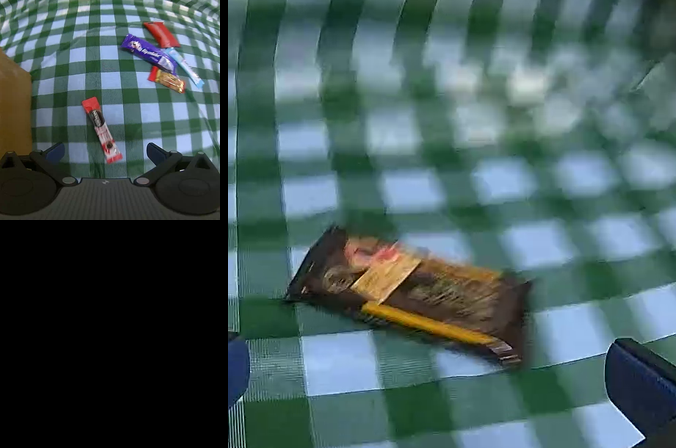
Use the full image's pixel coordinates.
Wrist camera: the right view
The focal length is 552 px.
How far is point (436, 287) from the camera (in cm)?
25.3
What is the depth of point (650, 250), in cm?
30.9
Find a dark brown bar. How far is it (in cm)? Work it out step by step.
Location: (414, 291)
Edges: (304, 257), (528, 325)
Size in pixels = √((528 - 304)² + (325 - 257)²) = 234 px
Real size ≈ 11.2 cm
Depth = focal length × real size / size in pixels = 552 × 11.2 / 234 = 26.4 cm
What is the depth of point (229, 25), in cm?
35.4
